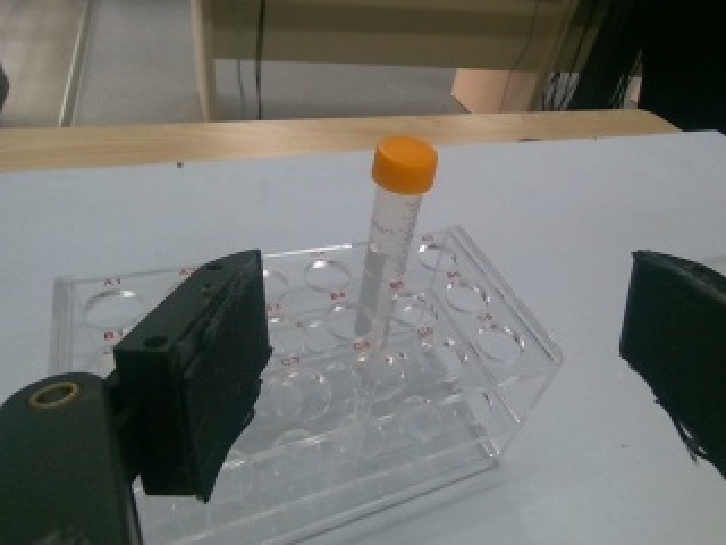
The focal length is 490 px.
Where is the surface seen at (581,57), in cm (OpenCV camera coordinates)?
(78.1, -76.5, 170.2)

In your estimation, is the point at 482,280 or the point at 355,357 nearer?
the point at 355,357

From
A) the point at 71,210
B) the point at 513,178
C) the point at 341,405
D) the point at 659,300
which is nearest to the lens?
the point at 659,300

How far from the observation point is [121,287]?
169mm

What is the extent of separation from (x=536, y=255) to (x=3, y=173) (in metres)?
0.350

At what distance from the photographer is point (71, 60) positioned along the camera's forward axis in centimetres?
209.7

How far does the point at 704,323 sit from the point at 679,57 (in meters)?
1.497

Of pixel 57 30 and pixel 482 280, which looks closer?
pixel 482 280

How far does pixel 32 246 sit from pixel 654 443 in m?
0.341

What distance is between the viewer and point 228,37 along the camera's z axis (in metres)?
1.398

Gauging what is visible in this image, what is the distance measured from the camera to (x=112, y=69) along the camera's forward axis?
209.0 cm

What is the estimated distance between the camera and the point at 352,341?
166 millimetres

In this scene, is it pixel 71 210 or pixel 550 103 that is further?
pixel 550 103

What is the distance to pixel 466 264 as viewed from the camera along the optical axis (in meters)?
0.201

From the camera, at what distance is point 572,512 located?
0.659 feet

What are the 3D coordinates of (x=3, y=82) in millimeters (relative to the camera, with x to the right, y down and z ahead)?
(-1140, -603, 1630)

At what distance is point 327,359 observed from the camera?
0.160m

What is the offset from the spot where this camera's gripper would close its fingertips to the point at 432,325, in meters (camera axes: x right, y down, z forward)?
(0.008, 0.017, 0.065)

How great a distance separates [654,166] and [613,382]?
0.997 feet

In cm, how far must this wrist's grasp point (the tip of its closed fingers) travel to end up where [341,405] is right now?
5.9

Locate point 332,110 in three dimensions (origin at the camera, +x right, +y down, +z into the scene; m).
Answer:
(-0.124, -0.673, 2.055)

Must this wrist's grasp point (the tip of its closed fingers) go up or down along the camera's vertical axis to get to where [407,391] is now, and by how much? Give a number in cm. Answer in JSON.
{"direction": "down", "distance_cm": 3.6}

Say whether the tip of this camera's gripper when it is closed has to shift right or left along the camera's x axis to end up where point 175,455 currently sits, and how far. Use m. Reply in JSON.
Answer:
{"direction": "left", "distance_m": 0.042}

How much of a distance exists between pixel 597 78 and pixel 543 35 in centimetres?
32.5

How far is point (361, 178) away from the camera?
37.6cm

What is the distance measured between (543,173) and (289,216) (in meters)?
0.231

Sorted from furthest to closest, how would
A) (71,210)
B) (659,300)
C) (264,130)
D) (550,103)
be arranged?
(550,103) → (264,130) → (71,210) → (659,300)
